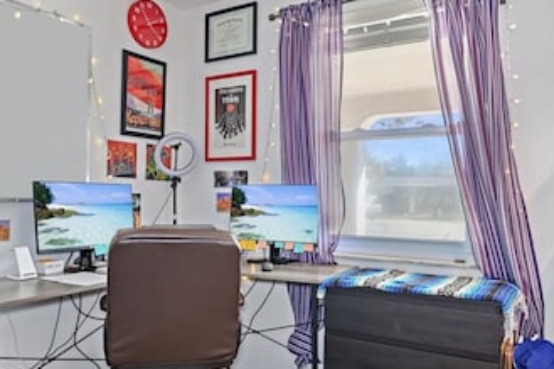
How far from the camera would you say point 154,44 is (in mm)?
3529

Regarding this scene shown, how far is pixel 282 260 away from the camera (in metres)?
3.00

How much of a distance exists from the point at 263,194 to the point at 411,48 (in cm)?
116

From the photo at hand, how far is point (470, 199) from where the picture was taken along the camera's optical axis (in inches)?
98.0

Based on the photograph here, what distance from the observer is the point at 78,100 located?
302 centimetres

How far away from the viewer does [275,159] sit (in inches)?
131

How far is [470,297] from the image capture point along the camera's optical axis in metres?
2.07

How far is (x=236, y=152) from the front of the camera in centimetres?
347

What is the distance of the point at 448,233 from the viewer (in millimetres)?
2689

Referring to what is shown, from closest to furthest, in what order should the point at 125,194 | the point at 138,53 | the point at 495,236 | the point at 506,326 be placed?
the point at 506,326 < the point at 495,236 < the point at 125,194 < the point at 138,53

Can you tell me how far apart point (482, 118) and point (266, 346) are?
191 cm

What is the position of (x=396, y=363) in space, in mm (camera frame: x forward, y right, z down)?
(2213, 536, 802)

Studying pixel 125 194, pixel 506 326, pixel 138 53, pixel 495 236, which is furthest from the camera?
pixel 138 53

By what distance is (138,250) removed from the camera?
207 centimetres

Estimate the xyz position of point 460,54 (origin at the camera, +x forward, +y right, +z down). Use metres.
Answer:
(2.54, 0.91, -0.63)

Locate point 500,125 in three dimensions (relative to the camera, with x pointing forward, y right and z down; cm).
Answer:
(242, 106, -27)

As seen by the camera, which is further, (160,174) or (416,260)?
(160,174)

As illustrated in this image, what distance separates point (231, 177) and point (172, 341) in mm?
1530

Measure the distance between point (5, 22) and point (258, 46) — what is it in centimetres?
145

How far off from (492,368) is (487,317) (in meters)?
0.21

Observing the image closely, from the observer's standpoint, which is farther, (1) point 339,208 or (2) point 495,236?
(1) point 339,208

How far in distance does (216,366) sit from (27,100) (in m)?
1.71

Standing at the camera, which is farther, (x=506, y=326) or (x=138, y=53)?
(x=138, y=53)
